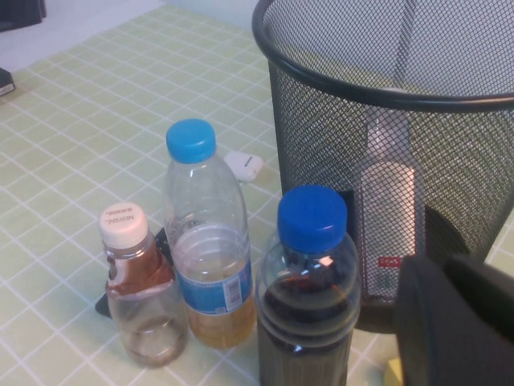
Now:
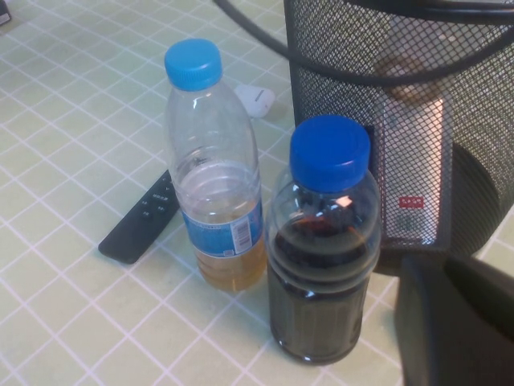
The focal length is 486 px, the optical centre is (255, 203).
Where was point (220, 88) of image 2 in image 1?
[214, 160]
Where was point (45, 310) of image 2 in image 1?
[40, 368]
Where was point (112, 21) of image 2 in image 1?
[111, 92]
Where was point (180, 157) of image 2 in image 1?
[176, 220]
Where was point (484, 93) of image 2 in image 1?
[449, 163]
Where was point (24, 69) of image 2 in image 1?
[26, 136]
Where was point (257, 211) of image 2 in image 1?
[246, 270]
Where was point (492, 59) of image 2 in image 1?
[452, 137]
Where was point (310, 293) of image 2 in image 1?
[297, 348]
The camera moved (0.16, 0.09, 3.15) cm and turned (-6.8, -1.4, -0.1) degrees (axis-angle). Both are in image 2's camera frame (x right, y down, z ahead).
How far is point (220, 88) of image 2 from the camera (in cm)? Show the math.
Same point in image 1: (214, 160)
Lens distortion: small
Without the rotation = (214, 160) rotated by (6.8, 1.4, 0.1) degrees = (225, 101)
Disparity in y = 101 - 88 = 13 px
Pixels from centre = 101 - 203 = -102 px
Depth = (focal length · move down - pixels from centre · move ahead) / disparity = (486 · 0.09 - (-102) · 3.15) / 13 = (43.74 - (-321.3)) / 13 = 365.04 / 13 = 28.1 cm
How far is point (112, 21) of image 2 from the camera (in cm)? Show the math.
Same point in image 1: (111, 92)
Lens distortion: small
Without the rotation = (111, 92) rotated by (6.8, 1.4, 0.1) degrees = (119, 30)
Disparity in y = 30 - 21 = 9 px, too small to triangulate
Estimated depth ≈ 76.2 cm
